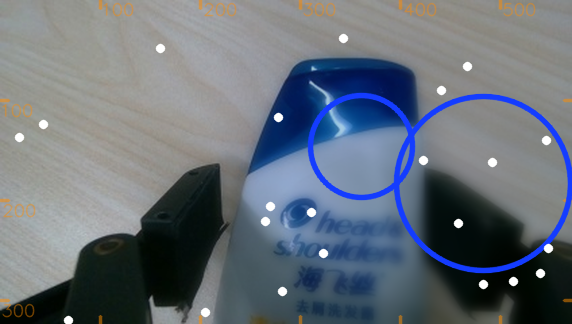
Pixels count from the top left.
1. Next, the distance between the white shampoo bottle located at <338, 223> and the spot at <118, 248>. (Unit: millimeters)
48 millimeters
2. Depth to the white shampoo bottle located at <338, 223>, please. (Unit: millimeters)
70 millimeters
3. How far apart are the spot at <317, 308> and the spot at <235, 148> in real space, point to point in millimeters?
69 millimeters
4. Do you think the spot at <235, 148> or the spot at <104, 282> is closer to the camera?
The spot at <104, 282>
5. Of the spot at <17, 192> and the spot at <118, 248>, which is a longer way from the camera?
The spot at <17, 192>
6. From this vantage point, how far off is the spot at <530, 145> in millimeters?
115 millimeters
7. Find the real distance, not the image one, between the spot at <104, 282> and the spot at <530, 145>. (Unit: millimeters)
147 millimeters
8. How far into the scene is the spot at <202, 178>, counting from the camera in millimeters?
81 millimeters
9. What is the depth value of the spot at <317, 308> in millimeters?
68 millimeters
